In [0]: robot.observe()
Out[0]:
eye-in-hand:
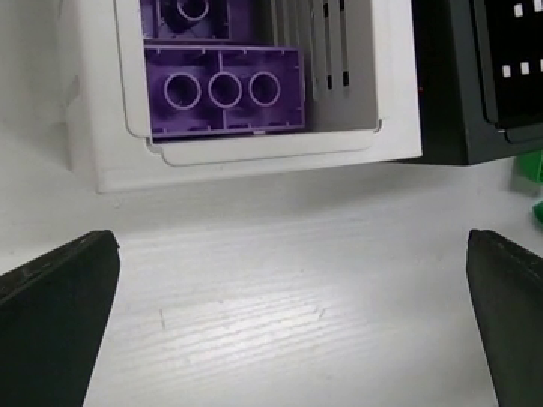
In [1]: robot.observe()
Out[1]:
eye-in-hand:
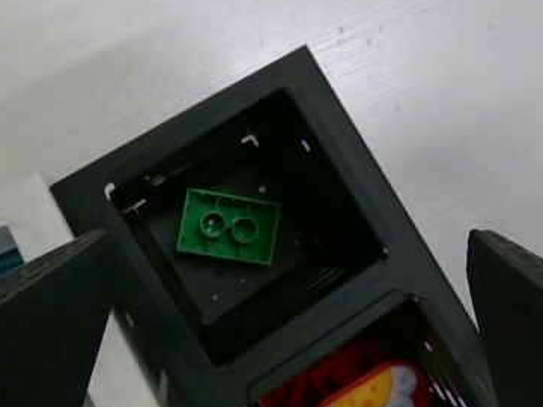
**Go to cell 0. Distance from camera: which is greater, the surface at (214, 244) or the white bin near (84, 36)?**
The surface at (214, 244)

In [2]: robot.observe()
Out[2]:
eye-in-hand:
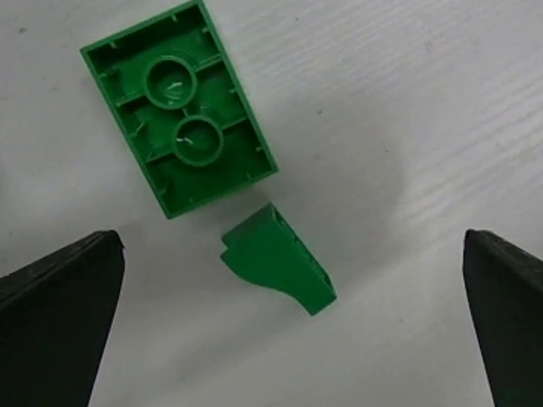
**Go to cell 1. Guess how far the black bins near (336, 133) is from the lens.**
8.8 inches

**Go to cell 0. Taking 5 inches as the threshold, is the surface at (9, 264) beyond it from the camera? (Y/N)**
Y

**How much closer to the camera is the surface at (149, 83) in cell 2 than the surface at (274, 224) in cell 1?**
6.2 inches

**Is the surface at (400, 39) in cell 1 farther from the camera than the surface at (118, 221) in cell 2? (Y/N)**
Y

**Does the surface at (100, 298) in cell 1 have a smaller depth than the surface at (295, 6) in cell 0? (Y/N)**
Y

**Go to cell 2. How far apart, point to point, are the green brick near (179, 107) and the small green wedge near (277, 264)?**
2.1 inches

